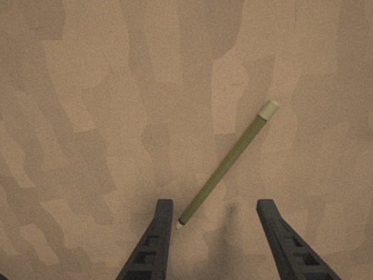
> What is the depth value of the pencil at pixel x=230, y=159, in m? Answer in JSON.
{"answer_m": 0.126}
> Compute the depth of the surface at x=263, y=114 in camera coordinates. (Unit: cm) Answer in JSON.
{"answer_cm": 11.4}
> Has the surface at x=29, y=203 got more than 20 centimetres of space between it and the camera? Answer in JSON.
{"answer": false}
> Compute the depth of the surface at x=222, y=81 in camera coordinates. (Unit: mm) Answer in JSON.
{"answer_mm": 114}
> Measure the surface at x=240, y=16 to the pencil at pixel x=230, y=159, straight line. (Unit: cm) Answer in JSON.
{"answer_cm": 7.5}
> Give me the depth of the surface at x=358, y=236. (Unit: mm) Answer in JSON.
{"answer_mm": 157}
